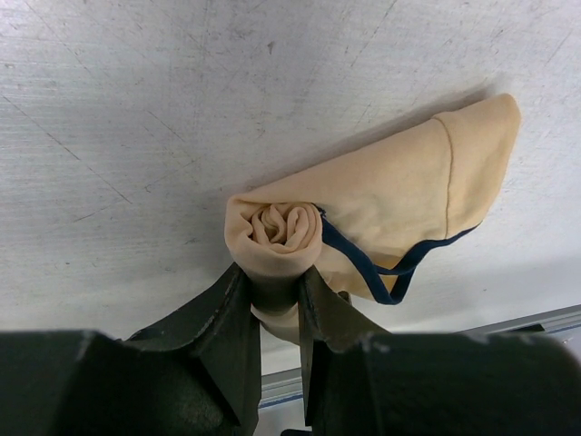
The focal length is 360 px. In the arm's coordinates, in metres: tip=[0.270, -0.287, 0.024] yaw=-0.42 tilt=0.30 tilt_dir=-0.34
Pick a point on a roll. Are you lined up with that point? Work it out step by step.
Roll: at (277, 232)
Spot straight below the gripper: (276, 263)
Gap right in the image ≈ 0.001 m
Gap up in the image ≈ 0.025 m
Image right, in the arm's axes = (cos(yaw), sin(yaw)) = (cos(-0.42), sin(-0.42)) = (0.913, -0.408)
Image up, in the arm's axes = (-sin(yaw), cos(yaw)) = (0.408, 0.913)
Move = gap right × image right + gap up × image up = 0.001 × (0.913, -0.408) + 0.025 × (0.408, 0.913) = (0.011, 0.022) m
Target = tip + move = (0.270, -0.287) + (0.011, 0.022) = (0.281, -0.265) m
Length of the move = √(0.011² + 0.022²) = 0.025 m
Lined up (within 0.02 m)? 0.025 ≥ 0.02, so no
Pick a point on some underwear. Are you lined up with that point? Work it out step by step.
Underwear: at (399, 194)
Spot straight below the gripper: (276, 263)
Gap right in the image ≈ 0.053 m
Gap up in the image ≈ 0.024 m
Image right, in the arm's axes = (cos(yaw), sin(yaw)) = (cos(-0.42), sin(-0.42)) = (0.913, -0.408)
Image up, in the arm's axes = (-sin(yaw), cos(yaw)) = (0.408, 0.913)
Move = gap right × image right + gap up × image up = 0.053 × (0.913, -0.408) + 0.024 × (0.408, 0.913) = (0.058, 0.000) m
Target = tip + move = (0.270, -0.287) + (0.058, 0.000) = (0.328, -0.287) m
Length of the move = √(0.058² + 0.000²) = 0.058 m
Lined up (within 0.02 m)? 0.058 ≥ 0.02, so no
